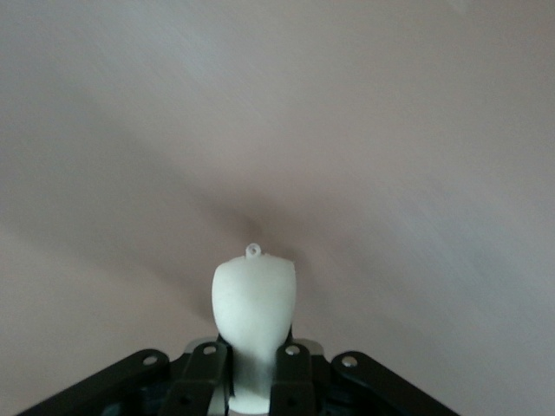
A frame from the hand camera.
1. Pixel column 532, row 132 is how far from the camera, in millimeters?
The camera sees pixel column 532, row 132 at a depth of 157 millimeters.
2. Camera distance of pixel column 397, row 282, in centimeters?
The range from the camera to pixel column 397, row 282 is 17.3 centimeters.
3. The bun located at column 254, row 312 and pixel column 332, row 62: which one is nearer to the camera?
Depth-wise, of the bun located at column 254, row 312 and pixel column 332, row 62, the nearer is the bun located at column 254, row 312.
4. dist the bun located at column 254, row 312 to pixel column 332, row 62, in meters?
The bun located at column 254, row 312 and pixel column 332, row 62 are 0.113 meters apart.
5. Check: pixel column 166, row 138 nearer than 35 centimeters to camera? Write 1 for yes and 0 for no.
1
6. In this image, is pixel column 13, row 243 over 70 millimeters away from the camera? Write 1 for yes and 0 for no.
1
